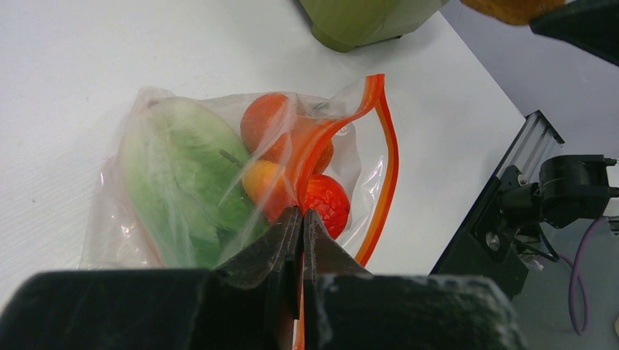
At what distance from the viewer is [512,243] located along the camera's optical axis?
51.5 cm

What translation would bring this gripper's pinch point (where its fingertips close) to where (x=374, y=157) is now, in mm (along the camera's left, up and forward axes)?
(-89, 46, 293)

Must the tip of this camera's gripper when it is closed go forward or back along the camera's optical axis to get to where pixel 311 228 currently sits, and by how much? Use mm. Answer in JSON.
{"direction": "back", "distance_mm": 34}

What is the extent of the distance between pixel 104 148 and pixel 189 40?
0.170m

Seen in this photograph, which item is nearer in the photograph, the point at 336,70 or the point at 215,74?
the point at 215,74

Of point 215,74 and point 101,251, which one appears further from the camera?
point 215,74

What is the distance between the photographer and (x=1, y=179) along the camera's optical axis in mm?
267

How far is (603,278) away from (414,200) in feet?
1.512

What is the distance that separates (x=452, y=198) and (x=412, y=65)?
244 mm

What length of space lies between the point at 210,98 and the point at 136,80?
7.9cm

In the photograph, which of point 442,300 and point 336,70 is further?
point 336,70

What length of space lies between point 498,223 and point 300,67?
0.399m

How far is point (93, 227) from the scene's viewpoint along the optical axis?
0.927 feet

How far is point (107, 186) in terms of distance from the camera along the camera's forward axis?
29.5cm

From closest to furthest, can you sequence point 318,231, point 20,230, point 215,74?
1. point 318,231
2. point 20,230
3. point 215,74

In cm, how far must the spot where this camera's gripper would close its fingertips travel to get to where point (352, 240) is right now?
24.7

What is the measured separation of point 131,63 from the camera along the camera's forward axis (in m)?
0.347

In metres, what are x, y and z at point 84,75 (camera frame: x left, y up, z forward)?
(0.236, 0.106, 0.322)

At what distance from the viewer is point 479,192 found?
0.527 metres

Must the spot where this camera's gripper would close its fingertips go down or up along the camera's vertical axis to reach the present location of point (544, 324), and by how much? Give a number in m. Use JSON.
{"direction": "down", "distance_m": 0.212}

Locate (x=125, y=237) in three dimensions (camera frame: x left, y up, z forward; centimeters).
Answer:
(17.0, -5.3, 28.4)

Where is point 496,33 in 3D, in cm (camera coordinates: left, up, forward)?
(-37.3, 29.6, 63.9)

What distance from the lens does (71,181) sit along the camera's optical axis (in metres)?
0.288

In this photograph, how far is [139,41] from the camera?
0.359m

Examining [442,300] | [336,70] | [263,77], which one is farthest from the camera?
[336,70]

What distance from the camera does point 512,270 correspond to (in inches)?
19.50

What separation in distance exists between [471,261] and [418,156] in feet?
0.571
